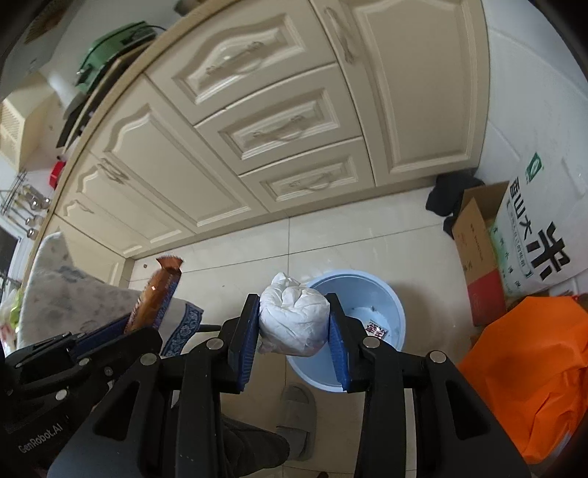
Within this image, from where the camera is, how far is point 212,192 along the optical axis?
2.527 feet

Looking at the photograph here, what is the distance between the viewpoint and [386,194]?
2.540 feet

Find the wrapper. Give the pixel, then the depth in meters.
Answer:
(158, 291), 0.131 meters

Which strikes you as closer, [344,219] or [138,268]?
[344,219]

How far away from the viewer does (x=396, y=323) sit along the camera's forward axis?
429 mm

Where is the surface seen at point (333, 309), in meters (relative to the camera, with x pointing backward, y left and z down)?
(-0.102, -0.021, 0.032)

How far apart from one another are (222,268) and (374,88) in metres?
0.882

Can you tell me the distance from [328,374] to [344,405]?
0.207 m

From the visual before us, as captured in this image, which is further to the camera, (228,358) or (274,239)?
(274,239)

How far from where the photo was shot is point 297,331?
9.5 centimetres

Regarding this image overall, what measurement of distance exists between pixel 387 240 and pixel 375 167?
0.244 meters

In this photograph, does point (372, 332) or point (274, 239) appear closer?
point (372, 332)

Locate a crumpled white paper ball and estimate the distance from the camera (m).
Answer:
[294, 318], 0.096 m

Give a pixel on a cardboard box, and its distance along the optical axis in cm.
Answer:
(474, 254), 44.4 cm

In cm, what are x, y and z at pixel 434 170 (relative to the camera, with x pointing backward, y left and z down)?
(-61.8, -48.7, -23.5)

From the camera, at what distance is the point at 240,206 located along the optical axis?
0.843 metres

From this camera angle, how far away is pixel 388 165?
635mm

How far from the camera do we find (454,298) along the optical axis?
1.711ft

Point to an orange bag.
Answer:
[533,371]

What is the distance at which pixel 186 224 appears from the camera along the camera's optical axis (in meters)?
0.945

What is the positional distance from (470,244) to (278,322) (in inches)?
24.05

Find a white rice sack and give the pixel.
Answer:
[533,235]
